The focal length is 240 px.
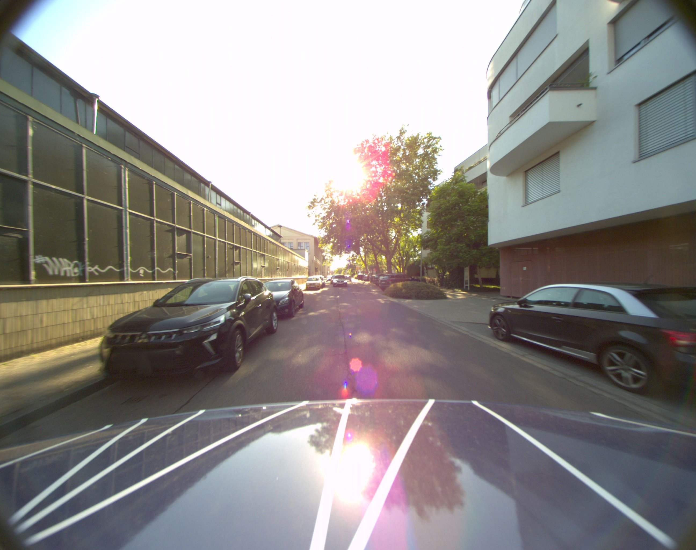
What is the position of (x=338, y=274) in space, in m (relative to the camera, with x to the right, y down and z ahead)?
(-1.54, -0.40, 33.70)

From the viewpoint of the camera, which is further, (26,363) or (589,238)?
(589,238)

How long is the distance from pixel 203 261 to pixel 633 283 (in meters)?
15.8

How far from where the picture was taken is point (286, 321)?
9.12 meters

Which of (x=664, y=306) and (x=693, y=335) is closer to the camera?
(x=693, y=335)

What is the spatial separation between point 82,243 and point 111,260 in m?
0.75

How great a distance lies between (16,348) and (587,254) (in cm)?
1615

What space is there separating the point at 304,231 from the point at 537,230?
54.8 m

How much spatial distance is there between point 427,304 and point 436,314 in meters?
3.45

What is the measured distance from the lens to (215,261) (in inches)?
447

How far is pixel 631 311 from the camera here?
340 centimetres

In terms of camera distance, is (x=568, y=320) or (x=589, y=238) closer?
(x=568, y=320)

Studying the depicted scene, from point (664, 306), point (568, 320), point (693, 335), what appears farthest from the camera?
point (568, 320)

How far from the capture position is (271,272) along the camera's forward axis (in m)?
21.2

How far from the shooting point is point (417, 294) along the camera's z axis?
15832 mm

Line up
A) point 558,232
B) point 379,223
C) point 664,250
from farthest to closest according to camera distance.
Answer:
point 379,223
point 558,232
point 664,250

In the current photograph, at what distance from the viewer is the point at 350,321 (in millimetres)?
8569

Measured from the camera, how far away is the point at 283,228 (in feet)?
200

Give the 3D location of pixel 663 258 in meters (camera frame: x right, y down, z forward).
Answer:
(9.41, -0.58, 7.33)

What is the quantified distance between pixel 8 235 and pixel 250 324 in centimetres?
428

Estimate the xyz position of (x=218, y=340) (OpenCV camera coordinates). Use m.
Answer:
(-1.91, 0.91, 3.56)

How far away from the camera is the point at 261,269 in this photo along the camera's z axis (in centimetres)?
1839

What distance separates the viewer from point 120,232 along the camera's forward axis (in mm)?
6375
